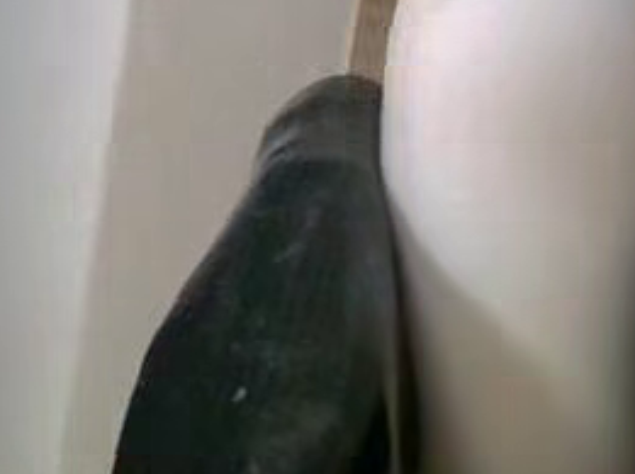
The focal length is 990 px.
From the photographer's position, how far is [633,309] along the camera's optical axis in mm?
69

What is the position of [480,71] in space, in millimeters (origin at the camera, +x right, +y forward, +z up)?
(11, 64, 11)

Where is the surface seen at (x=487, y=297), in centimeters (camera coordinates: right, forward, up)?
(1.2, 6.9, -0.4)

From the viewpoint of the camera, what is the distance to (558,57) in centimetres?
6.3

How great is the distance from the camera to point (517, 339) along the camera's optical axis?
70mm

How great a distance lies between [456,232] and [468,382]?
0.012 meters

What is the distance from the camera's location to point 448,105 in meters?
0.066

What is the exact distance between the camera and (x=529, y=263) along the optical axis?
0.068 m

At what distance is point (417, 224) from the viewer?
6.9 centimetres

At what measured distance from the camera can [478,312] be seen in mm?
70

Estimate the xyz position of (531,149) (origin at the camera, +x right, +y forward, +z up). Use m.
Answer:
(0.014, 0.065, 0.006)

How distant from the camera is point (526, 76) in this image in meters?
0.063

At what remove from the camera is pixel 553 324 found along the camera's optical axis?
69mm
